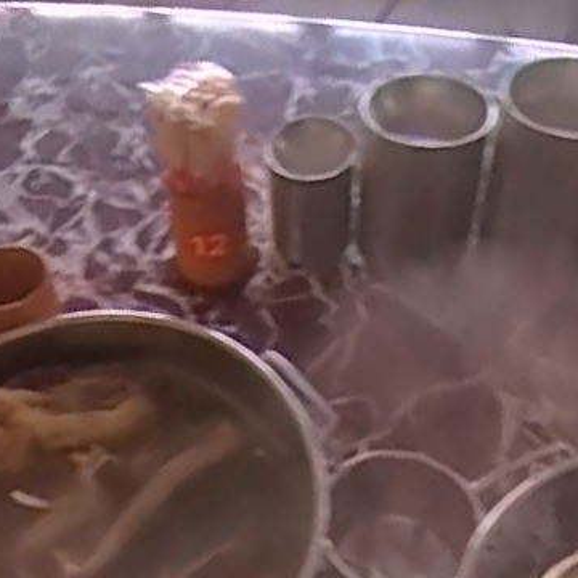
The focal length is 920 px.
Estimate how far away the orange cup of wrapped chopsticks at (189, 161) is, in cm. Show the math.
Endpoints: (185, 64), (230, 284)
True size: about 21.9 cm
Size in pixels = sqrt((230 - 185)^2 + (284 - 64)^2) = 225 px
Depth = focal length * true size / size in pixels = 920 * 21.9 / 225 = 89.5 cm
